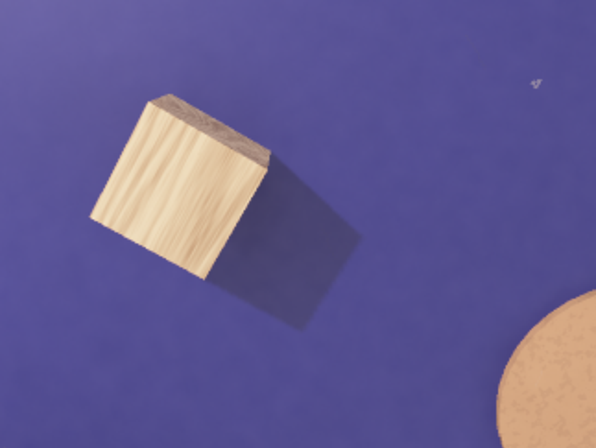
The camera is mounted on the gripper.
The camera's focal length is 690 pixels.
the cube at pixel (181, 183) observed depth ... 8 inches.
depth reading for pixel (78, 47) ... 9 inches.
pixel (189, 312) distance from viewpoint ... 10 inches.
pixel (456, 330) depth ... 10 inches.
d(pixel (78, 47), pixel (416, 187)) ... 5 inches.
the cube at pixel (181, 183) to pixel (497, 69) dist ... 4 inches.
